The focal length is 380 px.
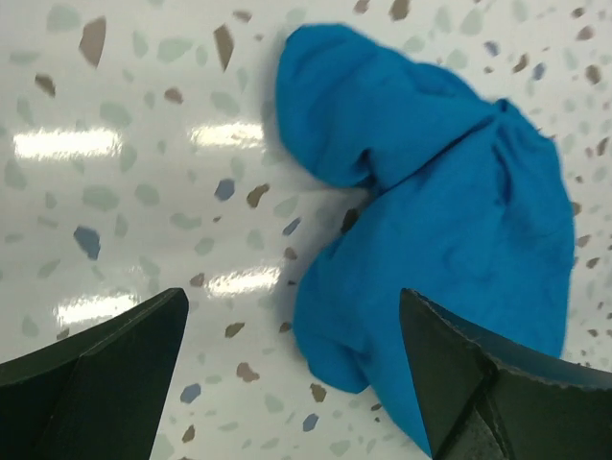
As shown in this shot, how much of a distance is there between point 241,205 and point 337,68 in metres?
0.107

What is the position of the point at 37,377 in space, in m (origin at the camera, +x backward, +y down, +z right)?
(-0.068, 0.027, -0.049)

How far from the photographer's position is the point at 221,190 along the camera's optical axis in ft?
0.822

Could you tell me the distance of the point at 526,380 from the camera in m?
0.063

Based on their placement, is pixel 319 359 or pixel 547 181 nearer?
pixel 319 359

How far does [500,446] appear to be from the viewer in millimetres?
71

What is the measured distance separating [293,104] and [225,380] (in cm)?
19.7

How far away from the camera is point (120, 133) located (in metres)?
0.226

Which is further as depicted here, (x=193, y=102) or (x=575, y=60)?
(x=575, y=60)

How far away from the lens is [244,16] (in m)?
0.240

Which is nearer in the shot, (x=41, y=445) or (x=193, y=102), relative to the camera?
(x=41, y=445)

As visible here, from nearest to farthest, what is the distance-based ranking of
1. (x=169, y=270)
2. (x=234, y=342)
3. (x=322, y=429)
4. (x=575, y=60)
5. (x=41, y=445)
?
(x=41, y=445)
(x=169, y=270)
(x=234, y=342)
(x=322, y=429)
(x=575, y=60)

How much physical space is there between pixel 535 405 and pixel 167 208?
0.225 metres

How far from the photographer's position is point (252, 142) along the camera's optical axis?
0.830ft

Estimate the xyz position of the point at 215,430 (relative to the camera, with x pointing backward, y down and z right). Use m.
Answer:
(-0.272, 0.147, -0.067)

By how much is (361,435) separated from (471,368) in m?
0.274

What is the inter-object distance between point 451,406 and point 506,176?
0.237 m

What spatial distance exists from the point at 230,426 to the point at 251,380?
0.038 meters

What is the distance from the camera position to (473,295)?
0.279m

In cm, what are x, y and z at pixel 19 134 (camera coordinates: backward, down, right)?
(-21.0, -5.3, -16.0)

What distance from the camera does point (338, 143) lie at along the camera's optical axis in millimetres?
224

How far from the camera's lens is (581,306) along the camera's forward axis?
389 millimetres

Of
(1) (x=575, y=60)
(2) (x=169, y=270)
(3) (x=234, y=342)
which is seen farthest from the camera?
(1) (x=575, y=60)
